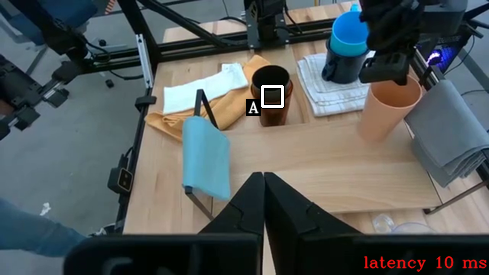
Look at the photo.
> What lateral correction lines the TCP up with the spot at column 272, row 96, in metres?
Right: 0.049m.
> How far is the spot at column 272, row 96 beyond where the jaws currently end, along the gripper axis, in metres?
Approximately 0.398m.
